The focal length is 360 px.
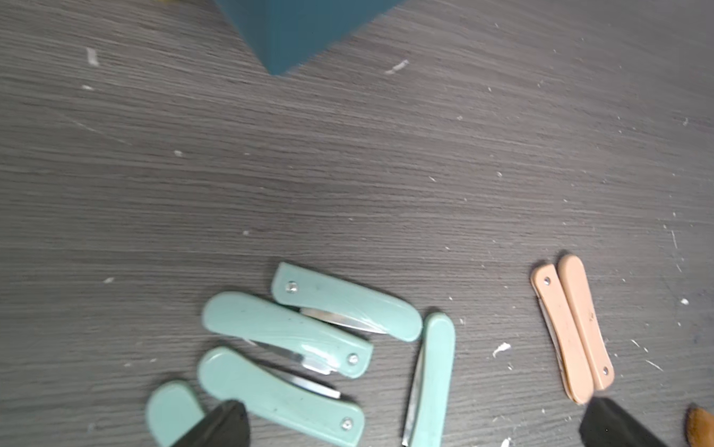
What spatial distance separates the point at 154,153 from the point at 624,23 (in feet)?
1.541

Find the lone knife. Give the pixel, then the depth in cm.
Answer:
[428, 397], 22.5 cm

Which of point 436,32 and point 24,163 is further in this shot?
point 436,32

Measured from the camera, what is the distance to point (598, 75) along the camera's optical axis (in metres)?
0.331

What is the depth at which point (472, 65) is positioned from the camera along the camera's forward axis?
11.57 inches

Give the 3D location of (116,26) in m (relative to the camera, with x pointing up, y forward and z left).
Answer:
(0.110, 0.235, 0.140)

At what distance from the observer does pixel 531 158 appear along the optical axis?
11.45 inches

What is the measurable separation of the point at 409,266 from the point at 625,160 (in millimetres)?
255

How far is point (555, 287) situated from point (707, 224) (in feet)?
0.772

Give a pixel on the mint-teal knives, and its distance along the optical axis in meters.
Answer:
(284, 333), 0.213 meters

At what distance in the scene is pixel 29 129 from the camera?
21.5 centimetres

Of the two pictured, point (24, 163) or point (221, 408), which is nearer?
point (221, 408)

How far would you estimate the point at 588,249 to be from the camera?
287mm

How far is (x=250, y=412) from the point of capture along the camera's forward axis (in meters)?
0.210

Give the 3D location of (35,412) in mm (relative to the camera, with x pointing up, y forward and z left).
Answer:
(-83, 192, 148)

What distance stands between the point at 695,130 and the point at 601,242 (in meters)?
0.215

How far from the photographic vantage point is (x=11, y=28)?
0.731ft

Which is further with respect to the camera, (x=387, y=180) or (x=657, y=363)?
(x=657, y=363)

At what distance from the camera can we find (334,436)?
0.209 m
